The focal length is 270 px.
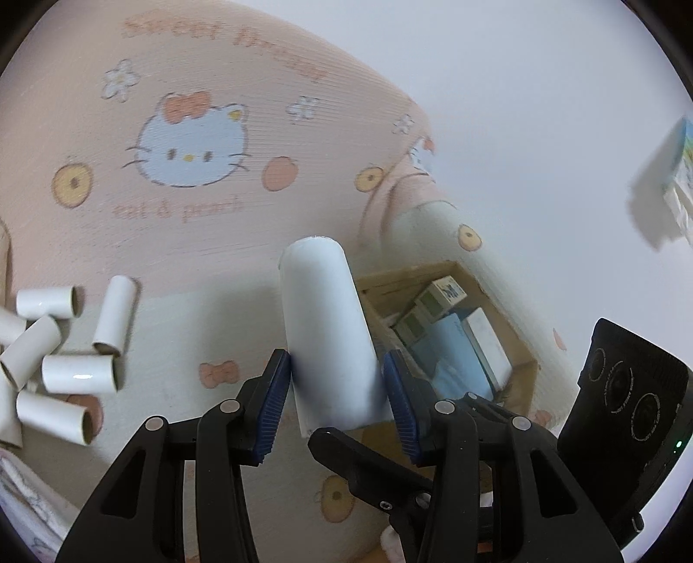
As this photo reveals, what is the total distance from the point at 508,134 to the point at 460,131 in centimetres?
13.1

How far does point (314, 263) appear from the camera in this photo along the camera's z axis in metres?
0.139

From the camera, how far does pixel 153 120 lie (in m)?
0.245

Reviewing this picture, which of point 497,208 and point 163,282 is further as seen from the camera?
point 497,208

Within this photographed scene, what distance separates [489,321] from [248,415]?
1.464 ft

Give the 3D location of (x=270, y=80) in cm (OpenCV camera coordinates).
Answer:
(-11.5, -32.8, 31.7)

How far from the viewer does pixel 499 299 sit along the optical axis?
16.37 inches

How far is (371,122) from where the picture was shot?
1.583 ft

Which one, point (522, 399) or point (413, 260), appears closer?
point (522, 399)

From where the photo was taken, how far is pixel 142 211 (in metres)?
0.301

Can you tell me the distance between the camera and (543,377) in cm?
35.4

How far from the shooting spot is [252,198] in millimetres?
431

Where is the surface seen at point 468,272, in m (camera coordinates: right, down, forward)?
(0.229, -0.028, 0.448)

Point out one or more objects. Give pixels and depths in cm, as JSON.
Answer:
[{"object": "cardboard box", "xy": [526, 368], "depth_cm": 36.5}]

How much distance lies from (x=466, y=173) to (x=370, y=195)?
254 mm

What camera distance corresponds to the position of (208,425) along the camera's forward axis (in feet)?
0.213

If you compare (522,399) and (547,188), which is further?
(547,188)

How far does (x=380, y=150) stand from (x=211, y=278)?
1.437 feet
